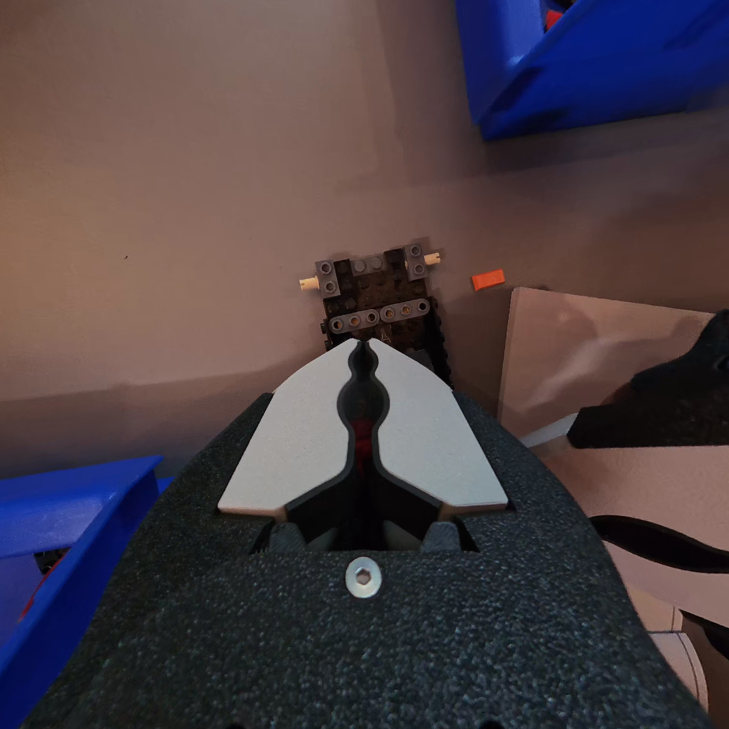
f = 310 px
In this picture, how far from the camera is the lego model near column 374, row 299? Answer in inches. 5.6
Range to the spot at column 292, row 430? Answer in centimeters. 8.3
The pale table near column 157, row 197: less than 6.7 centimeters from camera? no
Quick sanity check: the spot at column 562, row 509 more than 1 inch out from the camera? yes
